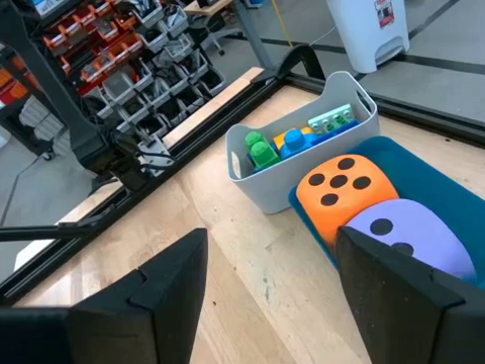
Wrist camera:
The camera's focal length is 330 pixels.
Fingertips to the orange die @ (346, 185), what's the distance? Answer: ~0.219 m.
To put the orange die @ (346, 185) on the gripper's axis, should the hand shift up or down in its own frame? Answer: Down.
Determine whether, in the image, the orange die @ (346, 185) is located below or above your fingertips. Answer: Above.
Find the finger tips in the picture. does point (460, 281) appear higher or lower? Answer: Lower.
